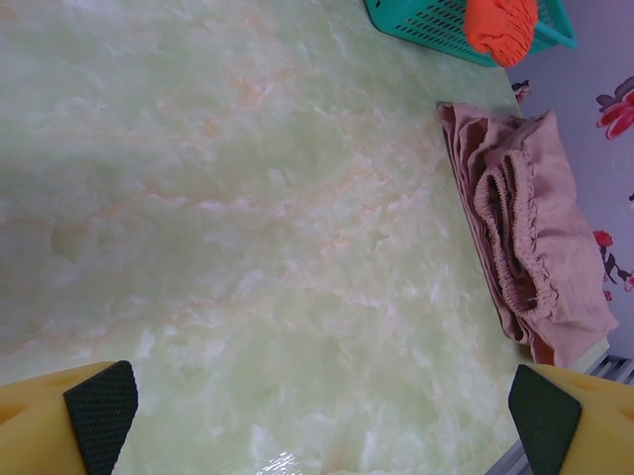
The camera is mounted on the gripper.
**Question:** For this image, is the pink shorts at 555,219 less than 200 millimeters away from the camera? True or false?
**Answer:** false

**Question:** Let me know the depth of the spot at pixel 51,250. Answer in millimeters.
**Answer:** About 190 millimeters from the camera.

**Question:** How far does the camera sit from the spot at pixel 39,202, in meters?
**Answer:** Roughly 0.193 meters.

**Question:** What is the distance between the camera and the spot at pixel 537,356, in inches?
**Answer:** 15.8 inches.

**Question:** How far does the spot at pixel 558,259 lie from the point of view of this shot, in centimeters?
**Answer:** 42.8 centimeters from the camera.

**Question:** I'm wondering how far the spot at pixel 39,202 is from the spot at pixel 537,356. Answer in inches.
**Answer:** ~17.6 inches

